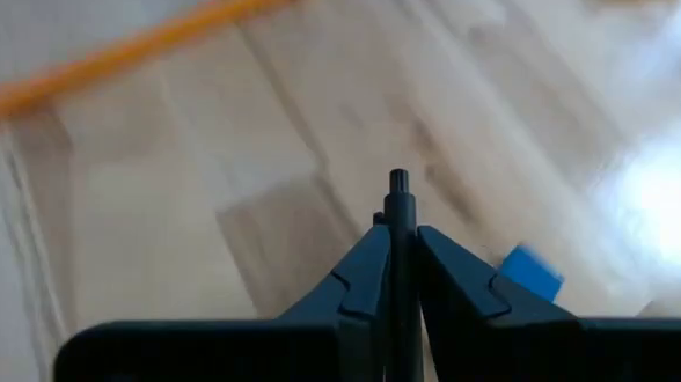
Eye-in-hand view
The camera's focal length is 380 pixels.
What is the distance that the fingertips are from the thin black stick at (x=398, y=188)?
17 mm
